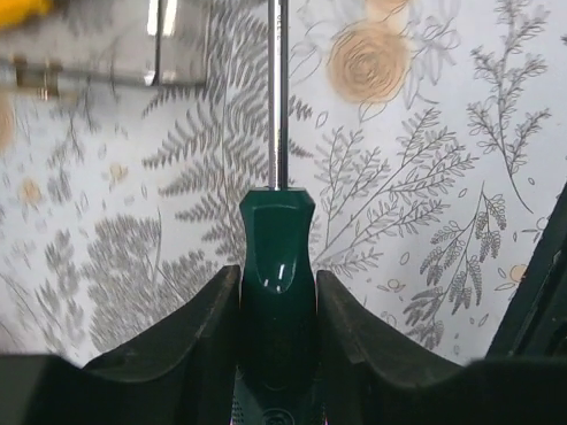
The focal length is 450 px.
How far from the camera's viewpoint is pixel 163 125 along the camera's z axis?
26.2 centimetres

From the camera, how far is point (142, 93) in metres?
0.260

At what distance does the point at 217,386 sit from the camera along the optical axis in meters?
0.089

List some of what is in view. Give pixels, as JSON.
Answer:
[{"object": "clear box", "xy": [167, 15]}]

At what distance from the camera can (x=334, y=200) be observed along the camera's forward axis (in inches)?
9.94

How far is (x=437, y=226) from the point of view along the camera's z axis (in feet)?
0.803

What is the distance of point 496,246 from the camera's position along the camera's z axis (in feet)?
0.790

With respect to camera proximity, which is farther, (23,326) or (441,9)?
(23,326)

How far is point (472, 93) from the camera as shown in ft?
0.741

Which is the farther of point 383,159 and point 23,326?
point 23,326

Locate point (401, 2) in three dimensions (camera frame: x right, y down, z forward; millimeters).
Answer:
(58, -103, 223)

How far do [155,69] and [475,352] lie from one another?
0.799ft

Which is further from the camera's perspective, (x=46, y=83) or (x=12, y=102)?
(x=12, y=102)

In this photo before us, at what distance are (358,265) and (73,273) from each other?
7.43 inches

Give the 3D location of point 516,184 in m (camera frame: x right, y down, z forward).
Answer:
(0.120, -0.014, 0.232)

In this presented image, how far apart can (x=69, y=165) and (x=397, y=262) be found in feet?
0.681

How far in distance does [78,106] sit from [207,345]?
0.765 ft

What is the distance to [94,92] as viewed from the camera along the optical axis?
26.6 cm
